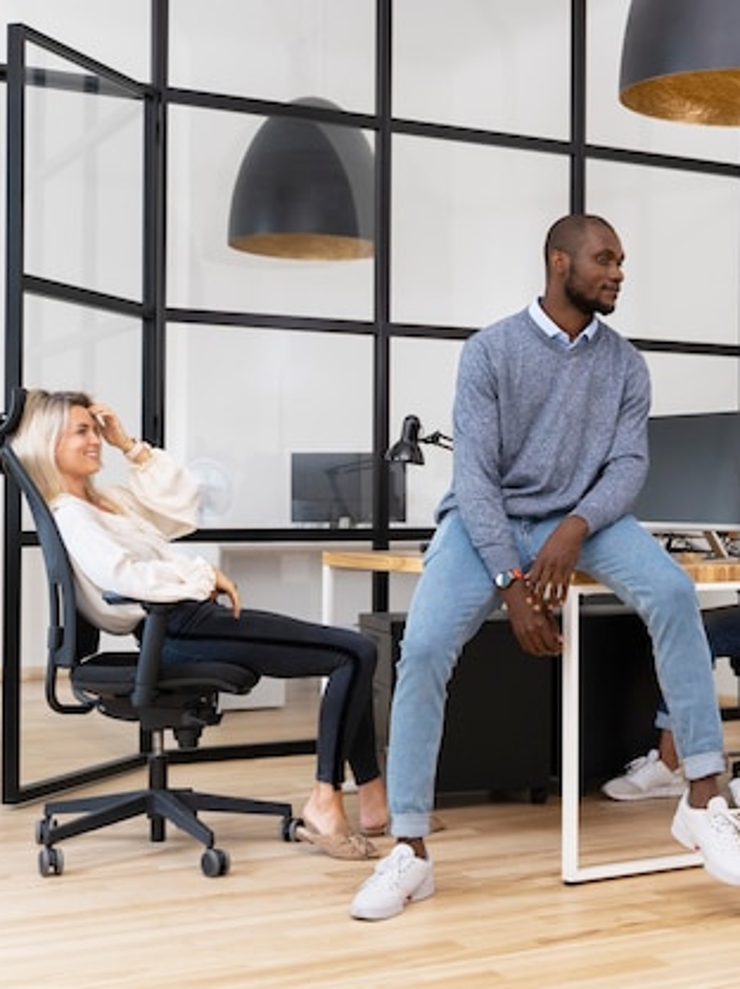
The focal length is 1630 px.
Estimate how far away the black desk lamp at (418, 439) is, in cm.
502.3
